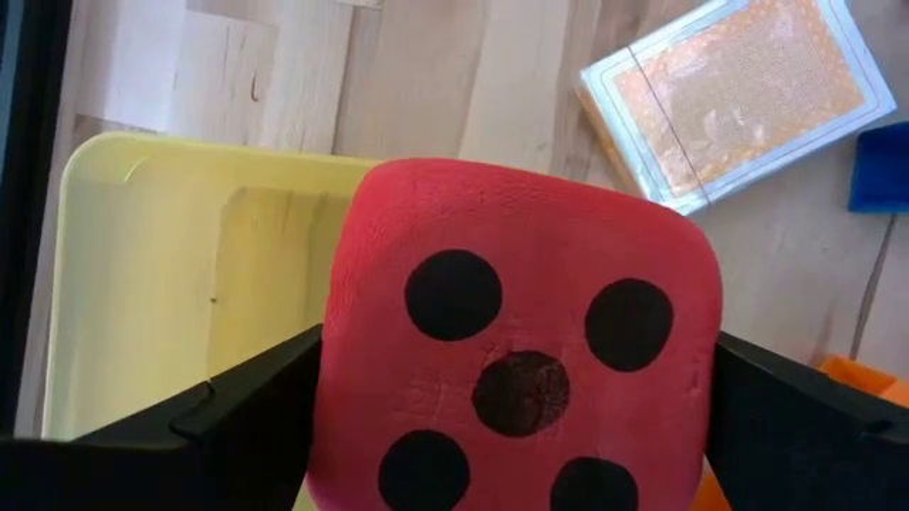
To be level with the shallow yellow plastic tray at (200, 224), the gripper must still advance 4.0 in.
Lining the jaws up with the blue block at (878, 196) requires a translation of 5.8 in right and 0.7 in up.
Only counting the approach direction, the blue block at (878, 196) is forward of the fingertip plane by 2.9 in.
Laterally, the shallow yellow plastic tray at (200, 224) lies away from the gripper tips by 5.0 in left.
